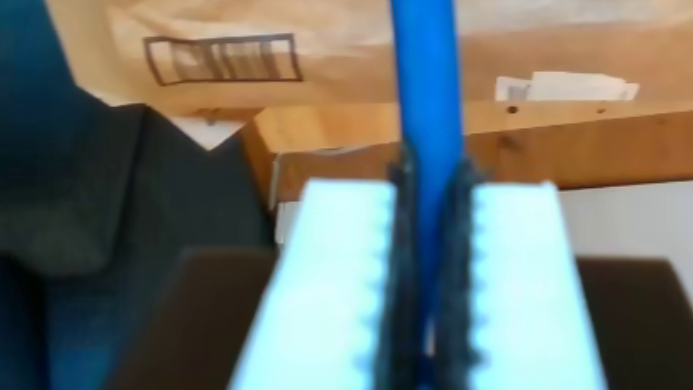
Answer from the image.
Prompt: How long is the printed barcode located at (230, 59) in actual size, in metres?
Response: 0.075 m

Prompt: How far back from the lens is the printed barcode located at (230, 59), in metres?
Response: 0.511 m

